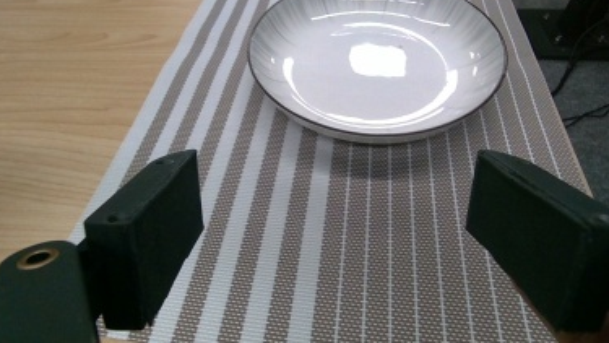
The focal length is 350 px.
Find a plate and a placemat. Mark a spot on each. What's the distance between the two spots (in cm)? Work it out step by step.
Plate: pixel (377, 54), depth ≈ 28.4 cm
Placemat: pixel (304, 221), depth ≈ 20.7 cm
Gap across the image ≈ 13.2 cm
Depth gap = 28.4 − 20.7 = 7.7 cm
Total distance = √(gap across the image² + depth gap²) = √(13.2² + 7.7²) = 15.3 cm
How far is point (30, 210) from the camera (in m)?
0.225
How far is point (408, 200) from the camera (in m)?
0.211
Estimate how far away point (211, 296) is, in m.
0.184
